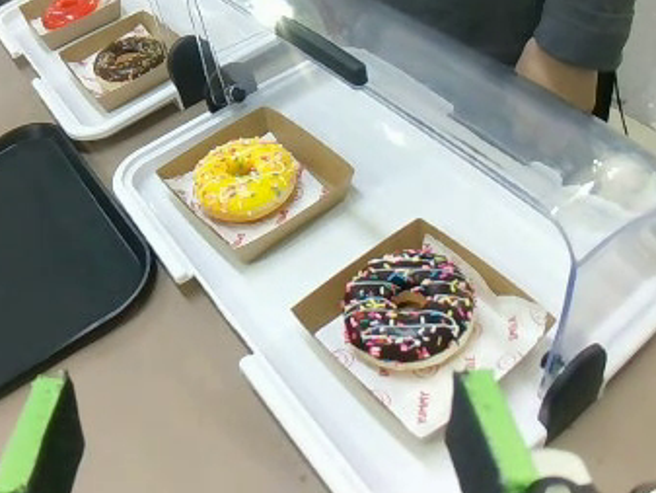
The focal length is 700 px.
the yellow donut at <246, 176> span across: 89mm
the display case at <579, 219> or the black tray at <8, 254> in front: the display case
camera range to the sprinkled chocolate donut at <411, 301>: 459mm
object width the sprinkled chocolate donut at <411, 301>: 88mm
